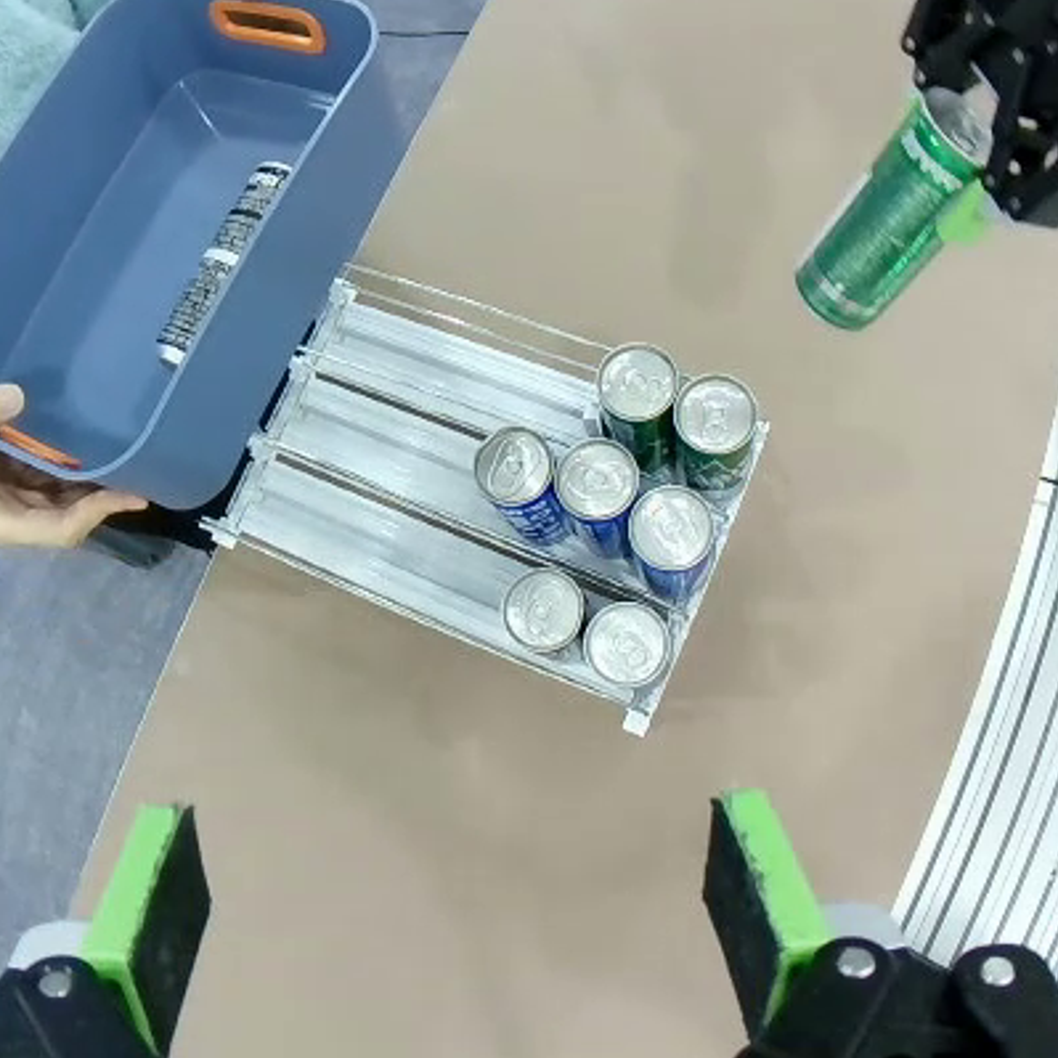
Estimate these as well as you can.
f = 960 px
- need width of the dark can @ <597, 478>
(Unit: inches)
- 1.8 inches
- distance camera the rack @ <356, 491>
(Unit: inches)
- 29.7 inches
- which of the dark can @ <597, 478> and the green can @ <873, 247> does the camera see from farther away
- the dark can
